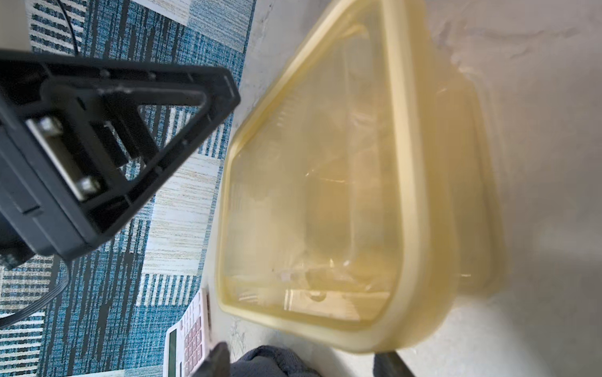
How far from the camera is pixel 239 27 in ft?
1.87

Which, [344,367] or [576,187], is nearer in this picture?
[576,187]

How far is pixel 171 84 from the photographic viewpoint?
12.1 centimetres

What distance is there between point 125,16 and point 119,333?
1.885ft

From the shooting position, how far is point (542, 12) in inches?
4.33

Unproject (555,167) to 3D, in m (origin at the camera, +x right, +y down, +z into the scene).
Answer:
(0.092, -0.007, 0.097)

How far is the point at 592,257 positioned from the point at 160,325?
2.341ft

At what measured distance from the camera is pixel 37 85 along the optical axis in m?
0.10

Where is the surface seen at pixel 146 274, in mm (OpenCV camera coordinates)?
(-328, 171, 569)

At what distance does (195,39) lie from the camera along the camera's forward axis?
21.11 inches

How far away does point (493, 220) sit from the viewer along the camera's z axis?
0.364 ft

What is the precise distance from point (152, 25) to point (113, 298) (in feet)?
1.64

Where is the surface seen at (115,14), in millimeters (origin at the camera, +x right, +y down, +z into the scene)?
(-313, -272, 475)

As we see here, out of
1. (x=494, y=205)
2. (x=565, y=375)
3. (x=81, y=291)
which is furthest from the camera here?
(x=81, y=291)

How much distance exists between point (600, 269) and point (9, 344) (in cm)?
78.2

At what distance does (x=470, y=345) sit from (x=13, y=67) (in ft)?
0.65

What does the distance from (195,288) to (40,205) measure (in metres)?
0.58

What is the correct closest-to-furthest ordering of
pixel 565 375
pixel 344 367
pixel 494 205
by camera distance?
1. pixel 565 375
2. pixel 494 205
3. pixel 344 367

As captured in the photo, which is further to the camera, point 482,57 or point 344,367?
point 344,367

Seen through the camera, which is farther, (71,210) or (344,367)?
(344,367)

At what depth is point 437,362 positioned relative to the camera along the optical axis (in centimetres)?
11.9

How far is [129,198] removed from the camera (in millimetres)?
112

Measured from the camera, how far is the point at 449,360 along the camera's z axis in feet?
0.38
